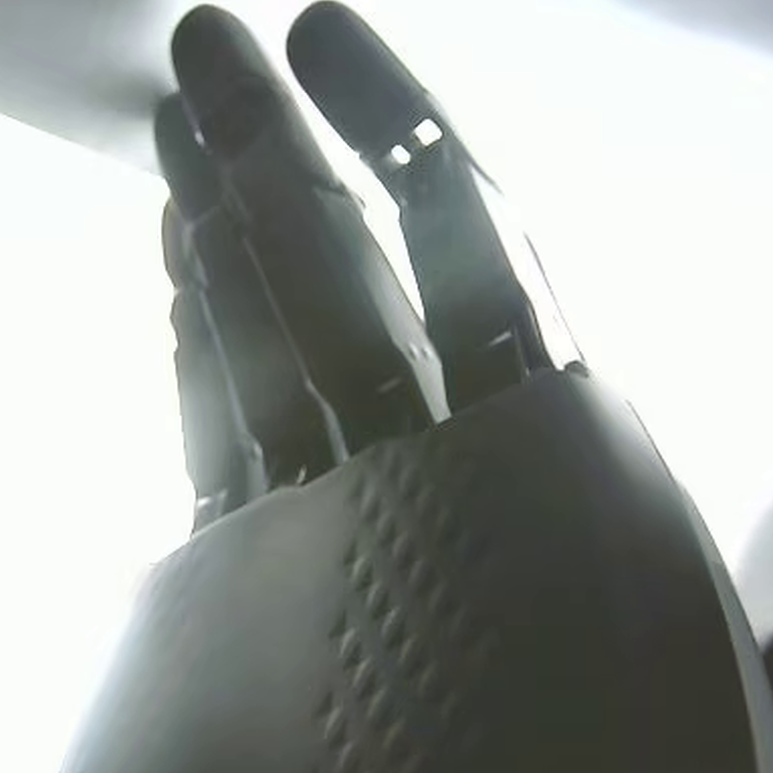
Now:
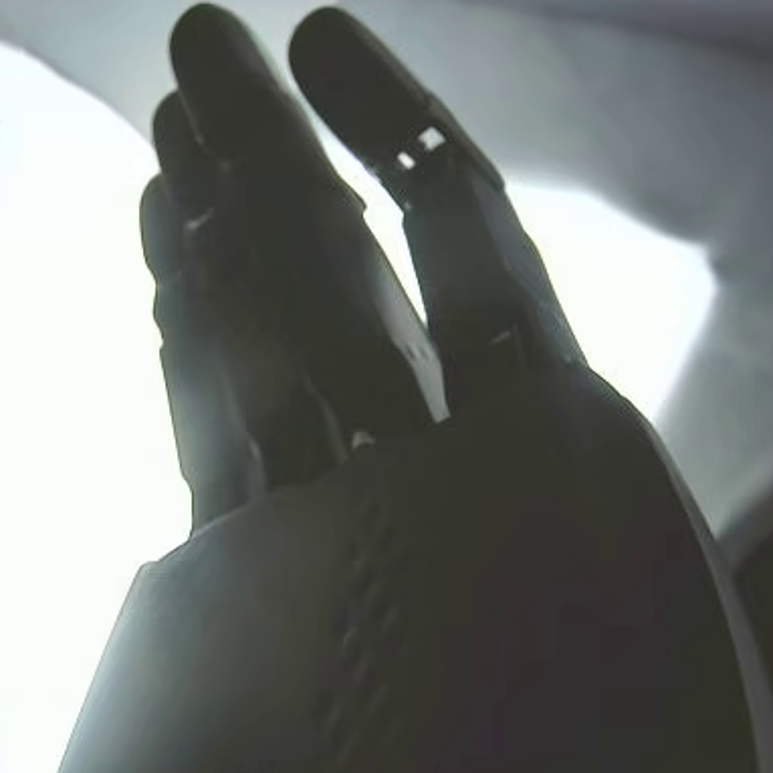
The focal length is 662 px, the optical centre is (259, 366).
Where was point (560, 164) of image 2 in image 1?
[771, 33]
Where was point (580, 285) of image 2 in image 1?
[772, 204]
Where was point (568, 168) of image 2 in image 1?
out of view
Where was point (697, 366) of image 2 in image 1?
out of view
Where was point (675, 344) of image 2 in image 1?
out of view
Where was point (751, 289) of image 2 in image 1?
out of view
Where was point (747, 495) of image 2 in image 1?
out of view
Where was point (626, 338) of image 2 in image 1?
out of view
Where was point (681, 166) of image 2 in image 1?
out of view
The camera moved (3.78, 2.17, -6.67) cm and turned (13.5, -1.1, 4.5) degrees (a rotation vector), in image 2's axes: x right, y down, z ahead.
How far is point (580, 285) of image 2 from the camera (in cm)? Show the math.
Match in image 1: (772, 204)
Lens distortion: small
Without the rotation = (772, 204) rotated by (-13.5, 1.1, -4.5) degrees = (766, 323)
Parallax in x = 766 − 580 = 186 px
Pixels from centre = 766 − 259 = 507 px
Depth = (focal length × move right − pixels from centre × move ahead) ÷ parallax = (662 × 3.78 − 507 × (-6.67)) ÷ 186 = (2502.36 − (-3381.69)) ÷ 186 = 5884.05 ÷ 186 = 31.6 cm
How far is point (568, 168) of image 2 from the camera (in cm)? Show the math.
Match in image 1: out of view, so can't triangulate
Depth by eye ≈ 32.8 cm
